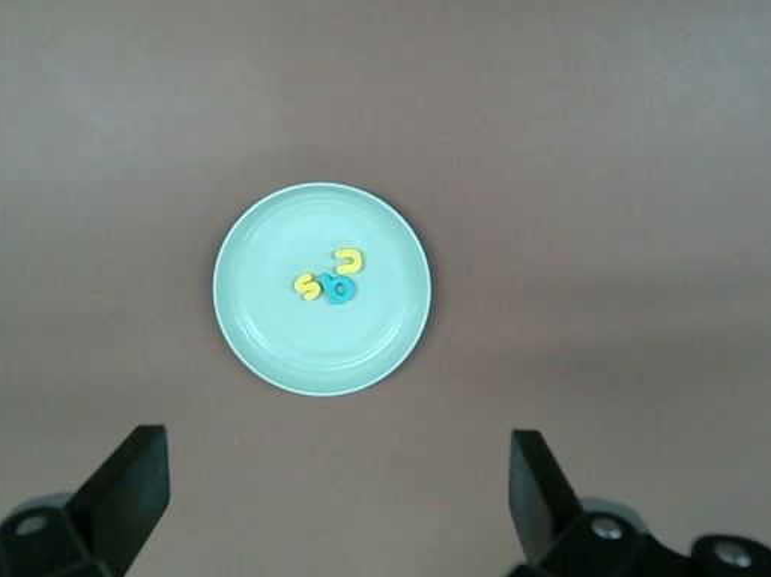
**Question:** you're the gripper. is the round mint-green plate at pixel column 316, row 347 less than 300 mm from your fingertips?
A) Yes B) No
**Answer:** B

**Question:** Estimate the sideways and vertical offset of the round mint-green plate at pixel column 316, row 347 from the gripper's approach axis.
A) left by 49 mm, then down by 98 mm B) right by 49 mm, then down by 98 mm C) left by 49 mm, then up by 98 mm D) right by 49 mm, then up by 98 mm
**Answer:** A

